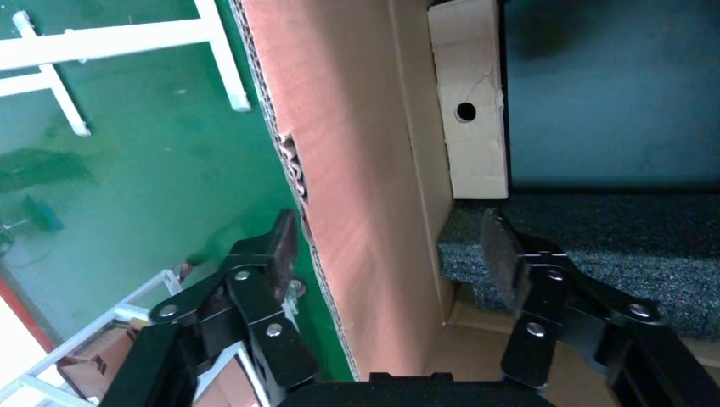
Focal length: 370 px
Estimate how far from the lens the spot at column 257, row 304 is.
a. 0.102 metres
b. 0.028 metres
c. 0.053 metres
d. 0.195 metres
a. 0.102 metres
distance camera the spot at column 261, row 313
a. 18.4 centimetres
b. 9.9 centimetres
b. 9.9 centimetres
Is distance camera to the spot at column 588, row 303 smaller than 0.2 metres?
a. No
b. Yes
b. Yes
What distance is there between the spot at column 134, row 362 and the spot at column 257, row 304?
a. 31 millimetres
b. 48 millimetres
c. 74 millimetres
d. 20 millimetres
a. 31 millimetres
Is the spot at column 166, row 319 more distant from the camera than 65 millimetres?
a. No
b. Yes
b. Yes
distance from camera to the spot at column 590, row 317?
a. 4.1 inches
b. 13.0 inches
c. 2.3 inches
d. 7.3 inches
a. 4.1 inches
